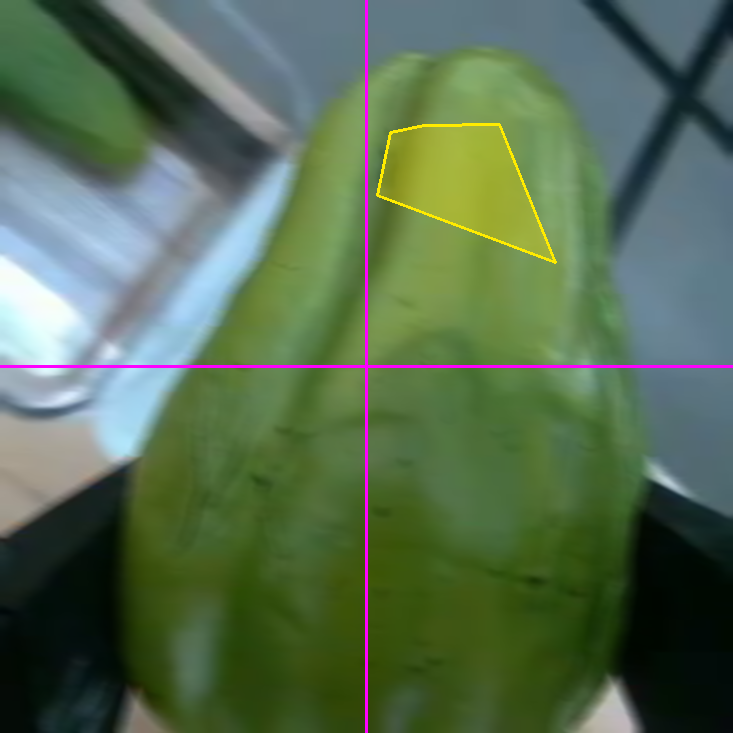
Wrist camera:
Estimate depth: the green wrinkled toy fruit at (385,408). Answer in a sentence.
The range from the camera to the green wrinkled toy fruit at (385,408) is 69mm.

